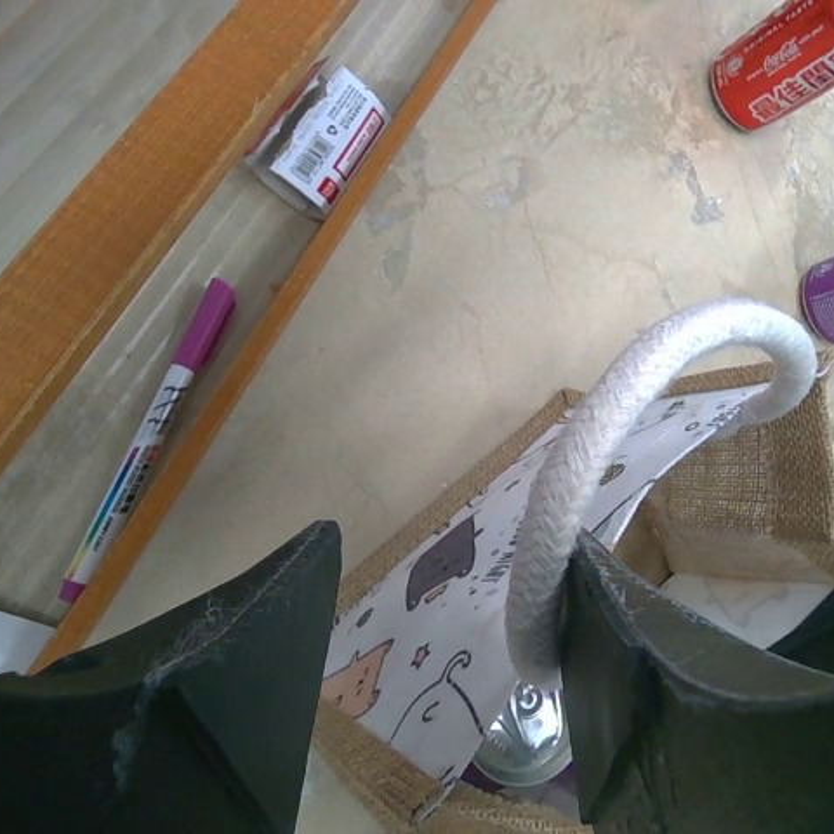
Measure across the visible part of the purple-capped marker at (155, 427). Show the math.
Real size ≈ 14.1 cm
Edge pixels: (68, 602), (227, 285)
Size in the image = sqrt((227 - 68)^2 + (602 - 285)^2) = 355 px
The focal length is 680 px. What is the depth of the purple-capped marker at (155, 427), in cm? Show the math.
Depth = focal length * real size / size in the image = 680 * 14.1 / 355 = 27.0 cm
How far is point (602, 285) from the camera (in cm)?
41.8
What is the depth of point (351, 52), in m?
0.355
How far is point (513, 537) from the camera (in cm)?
24.8
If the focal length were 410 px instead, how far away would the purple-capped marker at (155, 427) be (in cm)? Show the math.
Depth = focal length * real size / size in the image = 410 * 14.1 / 355 = 16.3 cm
